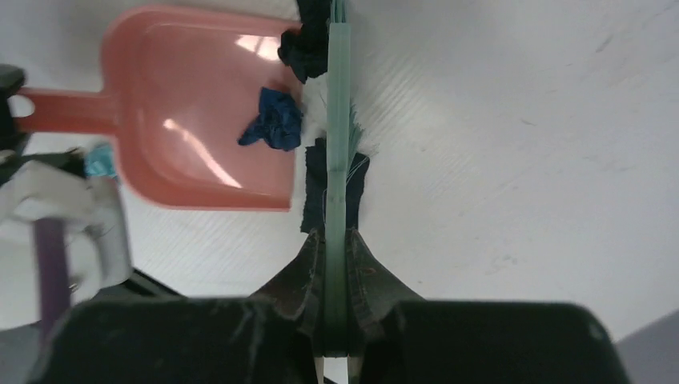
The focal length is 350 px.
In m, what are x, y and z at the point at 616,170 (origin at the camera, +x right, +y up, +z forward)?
(0.226, 0.021, 0.280)

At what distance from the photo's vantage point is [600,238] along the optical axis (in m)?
0.312

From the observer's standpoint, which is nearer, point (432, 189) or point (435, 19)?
point (435, 19)

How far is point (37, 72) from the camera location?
10.06 inches

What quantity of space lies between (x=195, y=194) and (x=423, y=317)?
0.292m

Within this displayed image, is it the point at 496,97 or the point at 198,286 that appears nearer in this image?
the point at 496,97

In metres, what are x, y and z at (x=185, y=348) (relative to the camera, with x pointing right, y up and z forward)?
(-0.014, -0.014, 0.031)

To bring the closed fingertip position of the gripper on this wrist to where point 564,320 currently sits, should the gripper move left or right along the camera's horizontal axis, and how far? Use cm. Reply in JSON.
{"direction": "right", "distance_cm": 2.3}

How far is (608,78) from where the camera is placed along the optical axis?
0.806 feet

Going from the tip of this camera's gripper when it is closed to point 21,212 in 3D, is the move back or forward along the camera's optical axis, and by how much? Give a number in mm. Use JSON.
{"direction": "back", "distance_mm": 45}

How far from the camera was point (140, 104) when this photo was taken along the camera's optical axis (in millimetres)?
260

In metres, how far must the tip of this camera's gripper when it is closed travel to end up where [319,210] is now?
0.150

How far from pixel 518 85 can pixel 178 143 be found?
0.871 ft

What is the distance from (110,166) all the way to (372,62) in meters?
0.220

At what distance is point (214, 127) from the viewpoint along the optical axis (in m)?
0.272

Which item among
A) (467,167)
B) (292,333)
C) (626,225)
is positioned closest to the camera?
(292,333)

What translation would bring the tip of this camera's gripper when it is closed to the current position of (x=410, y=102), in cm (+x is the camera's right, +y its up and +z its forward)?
(5.4, 8.7, 10.9)

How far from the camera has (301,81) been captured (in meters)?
0.246

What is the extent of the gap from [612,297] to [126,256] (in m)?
0.426

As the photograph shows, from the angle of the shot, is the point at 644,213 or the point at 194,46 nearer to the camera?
the point at 194,46

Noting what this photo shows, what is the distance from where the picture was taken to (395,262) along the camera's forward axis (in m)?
0.333

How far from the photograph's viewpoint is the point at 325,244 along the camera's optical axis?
116 millimetres

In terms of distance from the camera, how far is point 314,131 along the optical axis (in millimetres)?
272

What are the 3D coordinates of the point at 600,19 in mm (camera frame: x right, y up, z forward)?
(173, 117, 228)

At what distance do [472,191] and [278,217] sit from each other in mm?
171

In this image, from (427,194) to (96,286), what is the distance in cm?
23.8

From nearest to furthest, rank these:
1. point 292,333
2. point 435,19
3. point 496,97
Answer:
point 292,333 < point 435,19 < point 496,97
